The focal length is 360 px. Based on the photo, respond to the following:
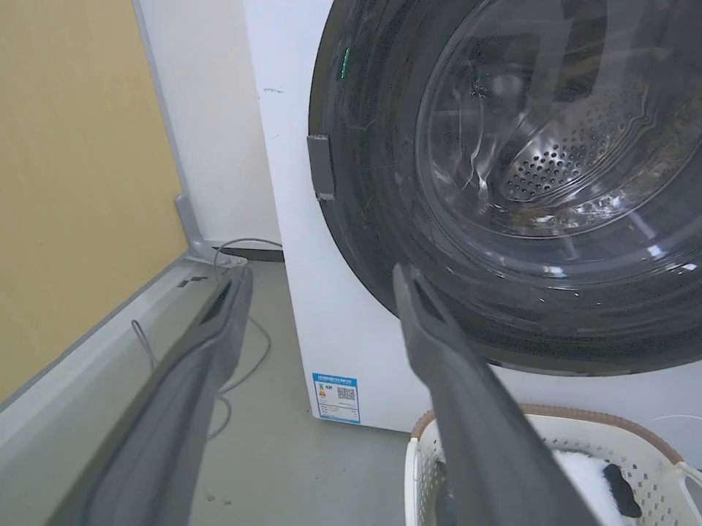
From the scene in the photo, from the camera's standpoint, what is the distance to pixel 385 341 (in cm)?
47.7

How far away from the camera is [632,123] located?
339mm

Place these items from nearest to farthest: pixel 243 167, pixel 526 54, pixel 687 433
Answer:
1. pixel 526 54
2. pixel 687 433
3. pixel 243 167

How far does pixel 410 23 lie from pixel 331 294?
296 millimetres

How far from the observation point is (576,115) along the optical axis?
0.342 metres

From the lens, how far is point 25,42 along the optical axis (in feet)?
1.846

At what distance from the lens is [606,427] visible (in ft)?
1.445

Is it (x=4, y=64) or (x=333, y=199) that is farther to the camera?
(x=4, y=64)

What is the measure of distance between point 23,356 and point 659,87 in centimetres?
102.3

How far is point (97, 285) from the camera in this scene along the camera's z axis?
2.581 feet

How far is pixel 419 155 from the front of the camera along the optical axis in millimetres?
360

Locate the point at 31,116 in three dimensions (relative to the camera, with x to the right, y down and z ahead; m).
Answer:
(-0.583, -0.267, 0.593)

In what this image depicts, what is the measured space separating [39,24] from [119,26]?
0.194 metres

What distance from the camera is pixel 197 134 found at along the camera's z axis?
3.090ft

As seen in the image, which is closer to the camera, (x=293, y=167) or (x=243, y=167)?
(x=293, y=167)

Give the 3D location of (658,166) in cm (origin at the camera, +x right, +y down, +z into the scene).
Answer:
(30.7, -9.7, 35.9)

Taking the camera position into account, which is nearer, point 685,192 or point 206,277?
point 685,192

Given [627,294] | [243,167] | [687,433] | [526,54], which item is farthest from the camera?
[243,167]

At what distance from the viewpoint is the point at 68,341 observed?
0.732 meters

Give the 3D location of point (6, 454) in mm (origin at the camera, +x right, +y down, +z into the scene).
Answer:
(-639, 358, 608)

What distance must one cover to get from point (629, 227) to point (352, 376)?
38.5 cm

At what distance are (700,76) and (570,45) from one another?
11.6 cm

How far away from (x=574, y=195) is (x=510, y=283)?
0.372 feet
